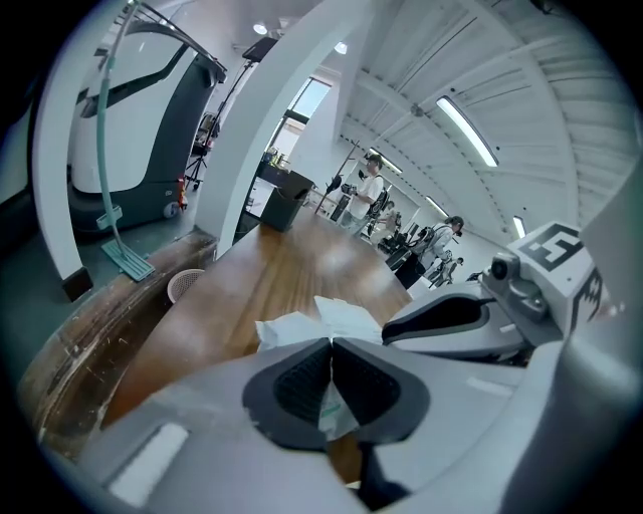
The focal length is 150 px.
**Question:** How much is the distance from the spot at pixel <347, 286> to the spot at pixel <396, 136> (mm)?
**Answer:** approximately 3905 millimeters

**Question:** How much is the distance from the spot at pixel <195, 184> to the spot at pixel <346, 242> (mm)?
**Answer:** approximately 1728 millimeters

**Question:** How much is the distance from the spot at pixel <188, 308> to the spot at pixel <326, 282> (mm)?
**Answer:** approximately 246 millimeters

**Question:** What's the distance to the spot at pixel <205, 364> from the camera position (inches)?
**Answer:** approximately 3.8 inches

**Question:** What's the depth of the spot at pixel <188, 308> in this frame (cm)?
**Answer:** approximately 12.6 centimeters

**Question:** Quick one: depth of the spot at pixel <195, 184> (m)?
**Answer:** approximately 1.222 meters

